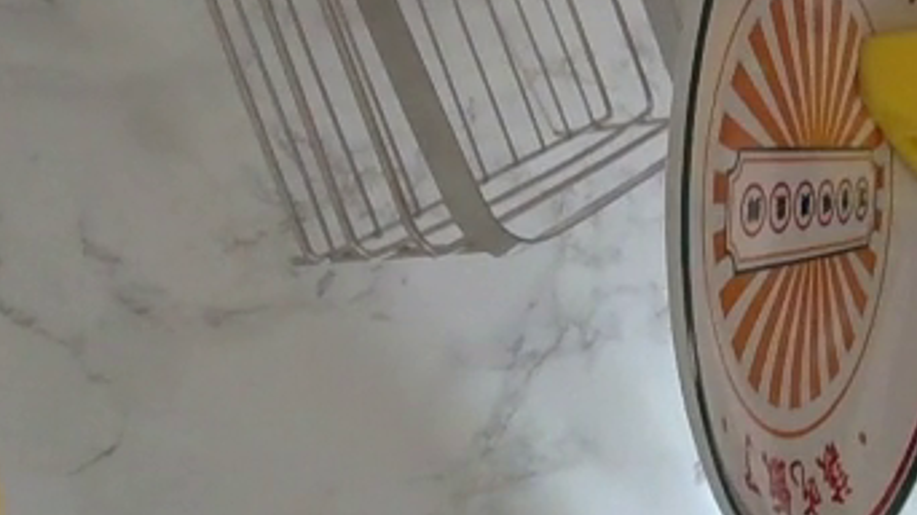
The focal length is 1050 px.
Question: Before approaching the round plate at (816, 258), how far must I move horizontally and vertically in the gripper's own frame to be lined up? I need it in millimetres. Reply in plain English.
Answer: In the end effector's frame, pointing the fingers straight at the round plate at (816, 258) calls for a shift of 70 mm to the right and 72 mm down.

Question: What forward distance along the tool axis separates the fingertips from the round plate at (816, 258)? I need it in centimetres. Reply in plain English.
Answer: To be level with the round plate at (816, 258), the gripper must still advance 13.4 cm.

